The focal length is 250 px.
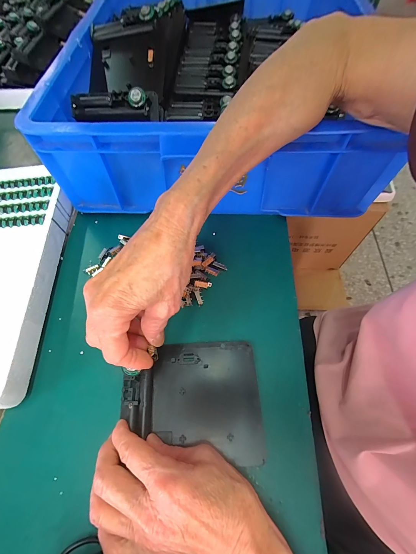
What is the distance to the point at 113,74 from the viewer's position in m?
0.381

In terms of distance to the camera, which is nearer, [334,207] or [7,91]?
[334,207]

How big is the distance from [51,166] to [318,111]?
0.933 ft

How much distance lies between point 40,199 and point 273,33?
0.545 metres

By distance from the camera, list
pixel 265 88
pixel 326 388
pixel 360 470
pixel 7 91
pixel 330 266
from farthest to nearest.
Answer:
pixel 330 266, pixel 7 91, pixel 326 388, pixel 360 470, pixel 265 88

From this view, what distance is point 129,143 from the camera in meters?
0.269

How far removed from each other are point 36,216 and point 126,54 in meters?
0.266

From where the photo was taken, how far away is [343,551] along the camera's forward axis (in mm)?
313

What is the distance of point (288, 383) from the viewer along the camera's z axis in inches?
9.50

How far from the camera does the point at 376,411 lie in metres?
0.298

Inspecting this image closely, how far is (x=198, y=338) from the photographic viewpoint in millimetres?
261

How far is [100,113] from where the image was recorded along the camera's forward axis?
1.074 feet

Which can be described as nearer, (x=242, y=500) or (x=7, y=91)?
(x=242, y=500)

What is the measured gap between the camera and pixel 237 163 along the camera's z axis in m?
0.196

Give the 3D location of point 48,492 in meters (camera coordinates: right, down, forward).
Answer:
(-0.139, 0.189, 0.188)

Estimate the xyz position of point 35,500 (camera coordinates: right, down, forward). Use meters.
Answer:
(-0.148, 0.194, 0.184)

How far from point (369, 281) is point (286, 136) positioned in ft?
3.966

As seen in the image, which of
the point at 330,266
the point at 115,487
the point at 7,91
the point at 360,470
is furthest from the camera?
the point at 330,266

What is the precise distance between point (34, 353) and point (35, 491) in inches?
4.82

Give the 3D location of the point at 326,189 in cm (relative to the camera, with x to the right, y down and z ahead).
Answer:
(13.7, -9.8, 31.4)

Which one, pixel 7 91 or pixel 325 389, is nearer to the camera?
pixel 325 389

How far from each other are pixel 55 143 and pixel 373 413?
476mm

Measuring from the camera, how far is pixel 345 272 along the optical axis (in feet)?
4.001
